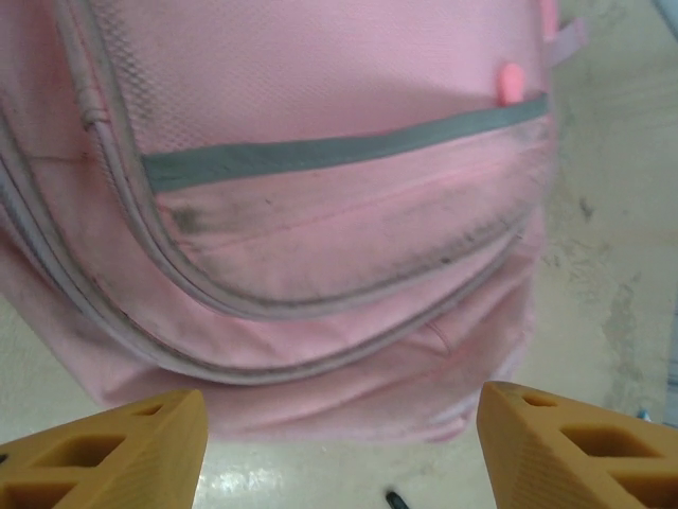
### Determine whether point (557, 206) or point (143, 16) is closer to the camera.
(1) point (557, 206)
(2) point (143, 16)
(2) point (143, 16)

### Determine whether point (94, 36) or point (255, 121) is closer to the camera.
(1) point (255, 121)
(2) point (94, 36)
(2) point (94, 36)

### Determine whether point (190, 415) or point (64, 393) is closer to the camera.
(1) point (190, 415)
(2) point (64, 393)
(1) point (190, 415)

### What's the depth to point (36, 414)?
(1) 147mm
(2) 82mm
(1) 147mm

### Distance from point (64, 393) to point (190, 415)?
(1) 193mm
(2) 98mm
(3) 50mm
(2) 98mm

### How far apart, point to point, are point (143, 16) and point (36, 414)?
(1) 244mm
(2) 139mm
(2) 139mm

